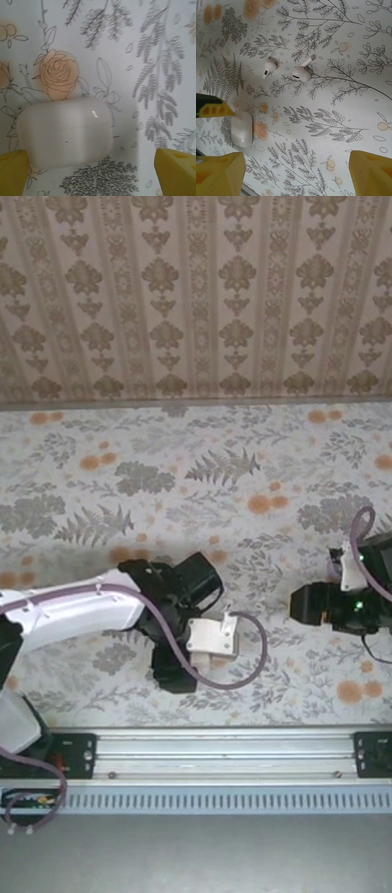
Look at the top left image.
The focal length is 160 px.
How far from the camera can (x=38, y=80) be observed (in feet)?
0.34

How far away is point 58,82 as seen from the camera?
0.348 feet

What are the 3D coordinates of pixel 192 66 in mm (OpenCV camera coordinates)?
(68, -23, 118)

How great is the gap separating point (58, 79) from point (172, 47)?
0.267 ft

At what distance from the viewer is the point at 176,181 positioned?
0.07m

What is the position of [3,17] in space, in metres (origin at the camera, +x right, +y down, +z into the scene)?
(-0.057, -0.049, 0.093)

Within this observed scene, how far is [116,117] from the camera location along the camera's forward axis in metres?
0.12

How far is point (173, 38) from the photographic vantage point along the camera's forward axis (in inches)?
4.39

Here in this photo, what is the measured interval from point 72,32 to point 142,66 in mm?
52

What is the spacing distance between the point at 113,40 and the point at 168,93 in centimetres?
5.6

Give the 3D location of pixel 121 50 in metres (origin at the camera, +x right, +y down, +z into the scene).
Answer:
(0.016, -0.032, 0.108)

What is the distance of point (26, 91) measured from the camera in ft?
0.34

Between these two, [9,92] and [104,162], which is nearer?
[9,92]

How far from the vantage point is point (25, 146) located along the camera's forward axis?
0.10 metres

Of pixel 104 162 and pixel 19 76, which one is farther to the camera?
pixel 104 162

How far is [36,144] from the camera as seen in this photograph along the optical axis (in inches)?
3.67

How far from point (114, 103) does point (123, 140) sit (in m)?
0.03

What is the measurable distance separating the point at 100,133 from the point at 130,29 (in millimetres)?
70

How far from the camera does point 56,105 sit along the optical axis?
0.317 feet

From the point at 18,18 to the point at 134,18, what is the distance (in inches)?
2.89

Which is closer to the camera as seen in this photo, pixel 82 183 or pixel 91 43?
pixel 91 43
